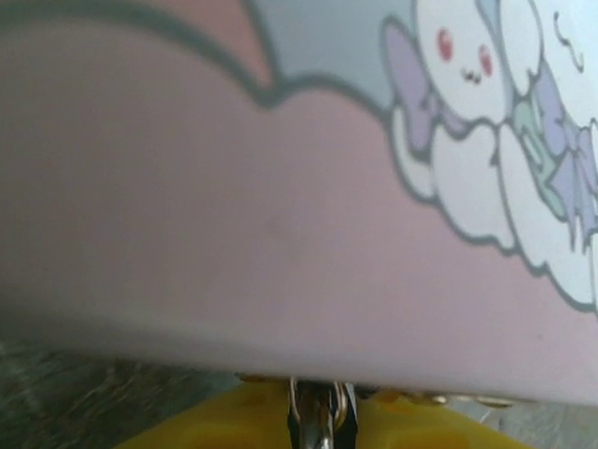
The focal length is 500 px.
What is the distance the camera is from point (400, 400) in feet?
0.26

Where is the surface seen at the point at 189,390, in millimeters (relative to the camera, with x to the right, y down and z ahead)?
(-22, 33, 101)

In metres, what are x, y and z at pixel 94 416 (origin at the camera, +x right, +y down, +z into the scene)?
(-0.036, 0.033, 0.087)

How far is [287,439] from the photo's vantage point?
69 millimetres

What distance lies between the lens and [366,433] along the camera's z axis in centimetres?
7.1

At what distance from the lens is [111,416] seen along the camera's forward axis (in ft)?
0.29

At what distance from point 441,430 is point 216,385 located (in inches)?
2.03

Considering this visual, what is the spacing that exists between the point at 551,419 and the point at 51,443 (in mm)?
234

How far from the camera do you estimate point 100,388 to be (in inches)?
3.49

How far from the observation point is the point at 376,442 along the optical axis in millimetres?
68

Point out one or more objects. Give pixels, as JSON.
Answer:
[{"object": "tin", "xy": [300, 234]}]

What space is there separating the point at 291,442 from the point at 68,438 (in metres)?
0.04

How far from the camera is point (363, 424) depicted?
73 mm

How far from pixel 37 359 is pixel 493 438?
7.2 cm

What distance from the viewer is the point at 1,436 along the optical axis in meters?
0.08
